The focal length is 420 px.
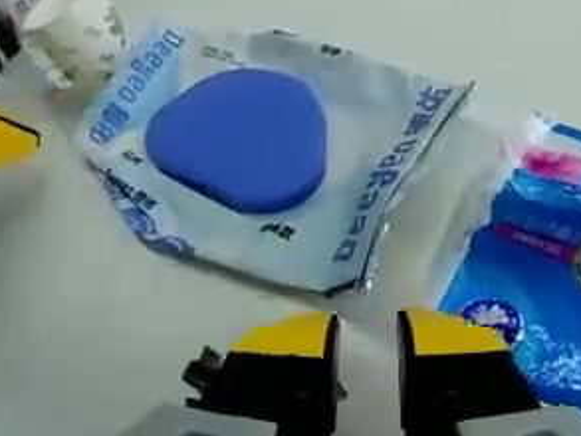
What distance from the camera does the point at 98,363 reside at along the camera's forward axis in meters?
0.173

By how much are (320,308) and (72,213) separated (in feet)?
0.535

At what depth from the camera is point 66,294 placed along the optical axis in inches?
7.84

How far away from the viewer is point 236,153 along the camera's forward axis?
191 mm

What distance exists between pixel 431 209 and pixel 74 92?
0.972ft

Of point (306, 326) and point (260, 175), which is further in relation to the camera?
point (260, 175)

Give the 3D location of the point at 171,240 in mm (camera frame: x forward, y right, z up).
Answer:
(181, -52, -12)

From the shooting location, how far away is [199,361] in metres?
0.144

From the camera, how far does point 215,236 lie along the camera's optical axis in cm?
17.6

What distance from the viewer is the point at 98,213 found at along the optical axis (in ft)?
0.723

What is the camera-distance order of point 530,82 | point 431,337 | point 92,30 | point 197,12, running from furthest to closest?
point 197,12, point 92,30, point 530,82, point 431,337

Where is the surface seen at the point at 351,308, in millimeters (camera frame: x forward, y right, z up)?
(149, 21, -33)

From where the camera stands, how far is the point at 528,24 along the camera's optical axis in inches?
7.19

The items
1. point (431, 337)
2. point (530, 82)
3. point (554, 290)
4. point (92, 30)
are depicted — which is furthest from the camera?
point (92, 30)

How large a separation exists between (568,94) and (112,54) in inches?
10.74

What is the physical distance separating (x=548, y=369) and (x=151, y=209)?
0.180 m

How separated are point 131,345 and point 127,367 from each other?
1.0 cm

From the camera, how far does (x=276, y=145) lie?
7.31 inches

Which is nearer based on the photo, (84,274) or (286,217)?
(286,217)

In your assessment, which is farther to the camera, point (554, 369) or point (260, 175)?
point (260, 175)

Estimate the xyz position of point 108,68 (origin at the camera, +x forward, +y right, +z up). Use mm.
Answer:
(254, -127, 94)

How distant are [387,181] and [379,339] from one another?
5.7cm

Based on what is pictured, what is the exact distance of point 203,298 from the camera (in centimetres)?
17.2
